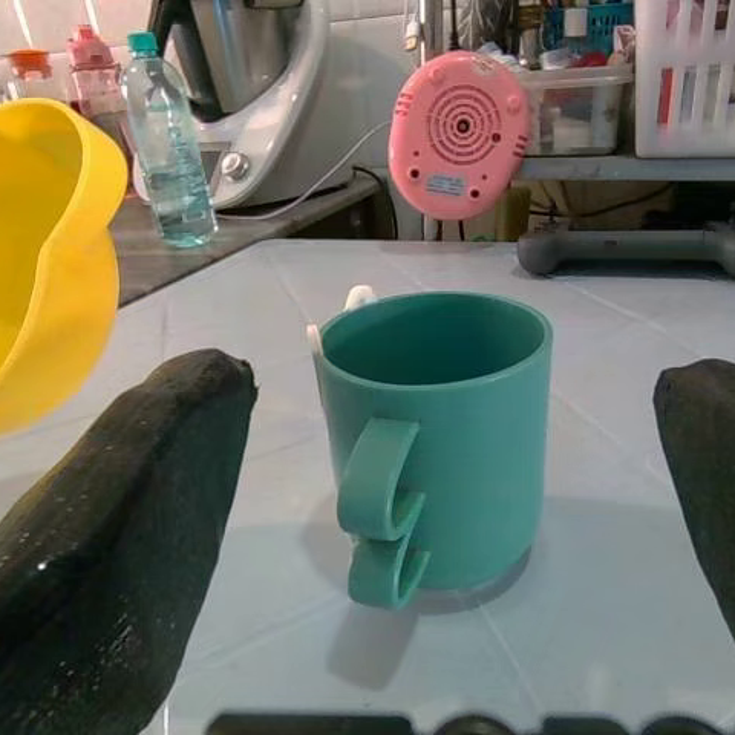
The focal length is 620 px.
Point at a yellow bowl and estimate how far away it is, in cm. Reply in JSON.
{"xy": [28, 179], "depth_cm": 21.5}
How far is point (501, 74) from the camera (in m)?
0.568
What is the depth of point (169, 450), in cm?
7.0
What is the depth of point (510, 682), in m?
0.195
